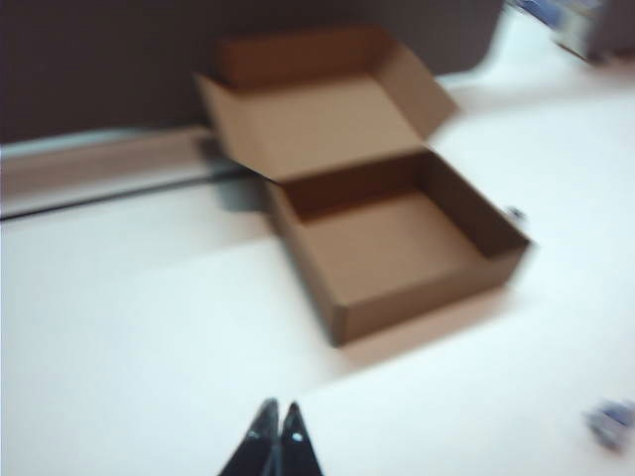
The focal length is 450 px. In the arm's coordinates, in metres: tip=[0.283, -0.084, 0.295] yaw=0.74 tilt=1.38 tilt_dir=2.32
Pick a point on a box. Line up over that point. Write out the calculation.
Box: pixel (397, 249)
Where the gripper would land: below the picture
Gap right in the picture ≈ 0.083 m
Gap up in the picture ≈ 0.332 m
Picture right, in the arm's axes = (cos(yaw), sin(yaw)) = (cos(0.74), sin(0.74)) = (0.738, 0.674)
Picture up, in the arm's axes = (-sin(yaw), cos(yaw)) = (-0.674, 0.738)
Move = gap right × picture right + gap up × picture up = 0.083 × (0.738, 0.674) + 0.332 × (-0.674, 0.738) = (-0.163, 0.301) m
New position = tip + move = (0.283, -0.084) + (-0.163, 0.301) = (0.120, 0.217) m
Distance to move = √((-0.163)² + 0.301²) = 0.342 m
Lined up before the move (within 0.02 m)? 0.342 ≥ 0.02, so no
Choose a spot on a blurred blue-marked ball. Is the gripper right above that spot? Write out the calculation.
Blurred blue-marked ball: pixel (610, 425)
Where the gripper would land: below the picture
Gap right in the picture ≈ 0.236 m
Gap up in the picture ≈ 0.140 m
Picture right, in the arm's axes = (cos(yaw), sin(yaw)) = (cos(0.74), sin(0.74)) = (0.738, 0.674)
Picture up, in the arm's axes = (-sin(yaw), cos(yaw)) = (-0.674, 0.738)
Move = gap right × picture right + gap up × picture up = 0.236 × (0.738, 0.674) + 0.140 × (-0.674, 0.738) = (0.080, 0.262) m
New position = tip + move = (0.283, -0.084) + (0.080, 0.262) = (0.363, 0.178) m
Distance to move = √(0.080² + 0.262²) = 0.274 m
Lined up (within 0.02 m)? 0.274 ≥ 0.02, so no
